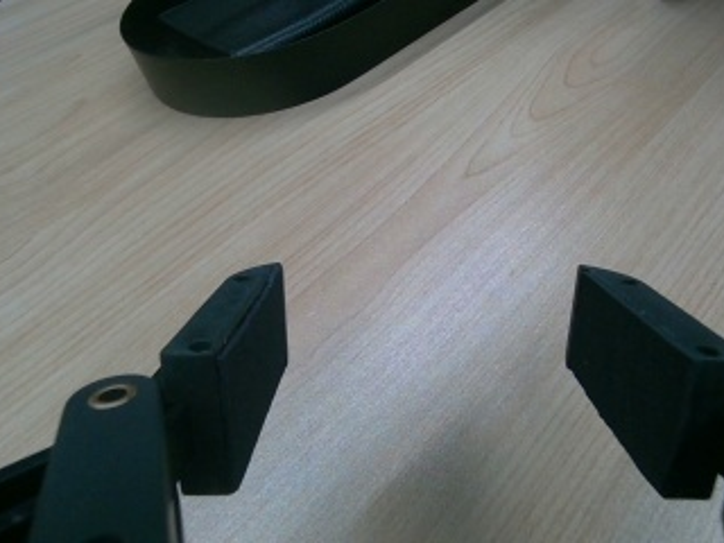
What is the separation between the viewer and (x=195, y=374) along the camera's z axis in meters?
0.070

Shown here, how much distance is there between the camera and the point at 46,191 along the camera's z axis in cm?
23.9

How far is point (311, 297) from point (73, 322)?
0.291 feet

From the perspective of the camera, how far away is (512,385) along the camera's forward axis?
0.140 m

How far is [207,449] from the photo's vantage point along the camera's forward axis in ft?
0.241

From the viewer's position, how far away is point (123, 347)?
172mm

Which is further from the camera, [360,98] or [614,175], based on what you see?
[360,98]

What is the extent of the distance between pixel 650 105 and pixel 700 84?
0.027 m

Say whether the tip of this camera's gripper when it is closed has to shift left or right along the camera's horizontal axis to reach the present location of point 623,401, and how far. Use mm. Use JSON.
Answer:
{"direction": "right", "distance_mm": 30}

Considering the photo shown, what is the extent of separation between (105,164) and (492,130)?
0.611ft

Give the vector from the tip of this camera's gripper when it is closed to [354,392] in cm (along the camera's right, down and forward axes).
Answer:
(-1.7, 2.9, 3.4)

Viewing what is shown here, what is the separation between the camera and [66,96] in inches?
11.75

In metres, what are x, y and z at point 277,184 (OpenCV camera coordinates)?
(-0.036, -0.038, 0.214)

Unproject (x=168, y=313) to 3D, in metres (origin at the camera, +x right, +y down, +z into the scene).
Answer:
(-0.069, 0.015, 0.178)

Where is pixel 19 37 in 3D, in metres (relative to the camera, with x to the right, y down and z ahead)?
(-0.252, -0.172, 0.370)

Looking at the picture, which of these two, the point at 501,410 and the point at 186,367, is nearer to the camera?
the point at 186,367

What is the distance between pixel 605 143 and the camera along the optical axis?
0.195 m

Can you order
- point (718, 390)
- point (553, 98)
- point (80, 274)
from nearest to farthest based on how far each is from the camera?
1. point (718, 390)
2. point (80, 274)
3. point (553, 98)

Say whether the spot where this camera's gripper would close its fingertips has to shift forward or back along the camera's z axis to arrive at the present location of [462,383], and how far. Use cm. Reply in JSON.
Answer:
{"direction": "forward", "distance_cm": 3.0}

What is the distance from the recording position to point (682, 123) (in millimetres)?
195

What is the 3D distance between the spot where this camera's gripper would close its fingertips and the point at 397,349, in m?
0.044

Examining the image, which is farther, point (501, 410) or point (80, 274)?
point (80, 274)

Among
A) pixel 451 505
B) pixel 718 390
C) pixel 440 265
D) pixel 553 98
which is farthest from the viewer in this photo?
pixel 553 98

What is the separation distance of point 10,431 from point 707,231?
0.236m

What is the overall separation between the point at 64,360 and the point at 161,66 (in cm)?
14.9

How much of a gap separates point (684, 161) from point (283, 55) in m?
0.177

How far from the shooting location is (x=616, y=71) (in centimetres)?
22.5
